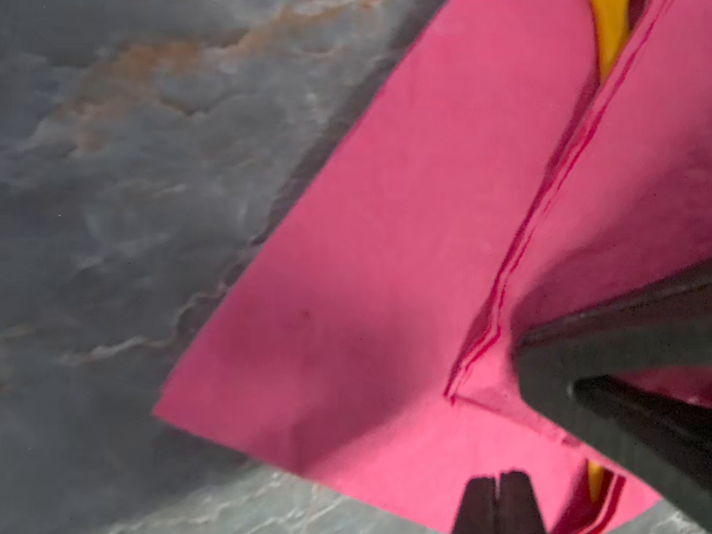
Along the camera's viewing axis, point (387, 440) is 12.1 cm out.
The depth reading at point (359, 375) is 11.6 cm.
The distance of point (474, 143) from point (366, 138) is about 2.4 cm.
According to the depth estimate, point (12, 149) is 9.9 cm from the camera.
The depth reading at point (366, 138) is 10.4 cm.
